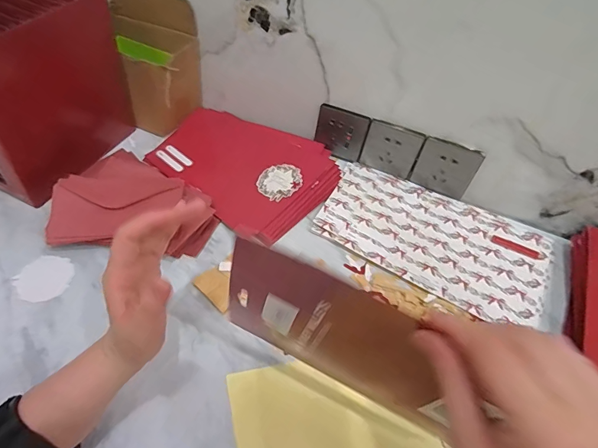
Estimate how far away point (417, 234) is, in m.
0.561
